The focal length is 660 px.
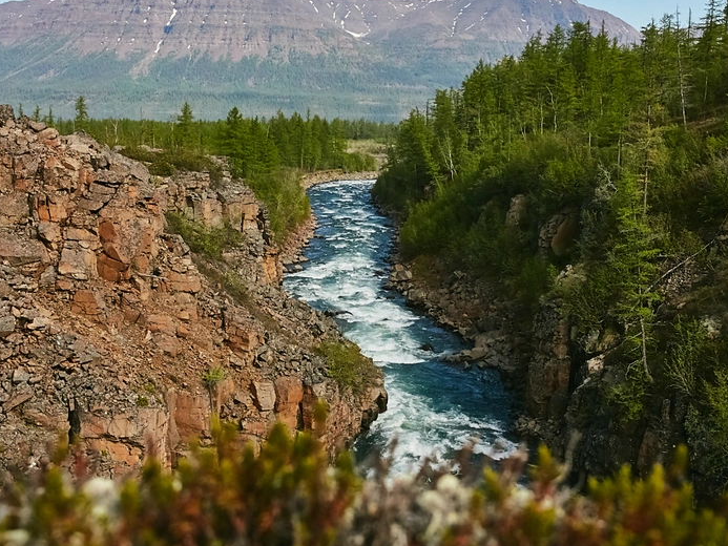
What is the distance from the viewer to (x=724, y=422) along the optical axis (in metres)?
15.4

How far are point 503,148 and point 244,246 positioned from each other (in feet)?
68.5

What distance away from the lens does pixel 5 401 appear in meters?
13.8

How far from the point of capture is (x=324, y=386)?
20375 mm

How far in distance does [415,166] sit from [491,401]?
38150 mm

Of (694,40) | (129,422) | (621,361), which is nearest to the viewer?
(129,422)

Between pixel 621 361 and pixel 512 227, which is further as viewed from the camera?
pixel 512 227

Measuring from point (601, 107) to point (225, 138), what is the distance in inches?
1284

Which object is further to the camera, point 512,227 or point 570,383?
point 512,227

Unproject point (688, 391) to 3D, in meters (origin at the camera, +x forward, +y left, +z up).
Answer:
(16.91, -8.32, -3.03)

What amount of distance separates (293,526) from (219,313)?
609 inches

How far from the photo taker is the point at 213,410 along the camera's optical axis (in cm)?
1761

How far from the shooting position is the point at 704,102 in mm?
37895

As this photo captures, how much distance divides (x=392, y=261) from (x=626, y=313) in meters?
26.8

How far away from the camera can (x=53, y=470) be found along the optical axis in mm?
4506

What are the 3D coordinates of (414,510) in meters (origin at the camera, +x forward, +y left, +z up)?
(5.10, -0.39, -1.85)

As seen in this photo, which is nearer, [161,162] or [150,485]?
[150,485]

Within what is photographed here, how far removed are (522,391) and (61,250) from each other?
17726 millimetres

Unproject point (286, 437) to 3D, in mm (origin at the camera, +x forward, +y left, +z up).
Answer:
(5361, 636, -1345)

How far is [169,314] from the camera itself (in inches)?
732

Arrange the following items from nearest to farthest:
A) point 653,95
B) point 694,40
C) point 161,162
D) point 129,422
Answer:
point 129,422 < point 653,95 < point 161,162 < point 694,40

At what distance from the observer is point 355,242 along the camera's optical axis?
5239 cm

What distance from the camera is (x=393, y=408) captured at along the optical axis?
24.5m
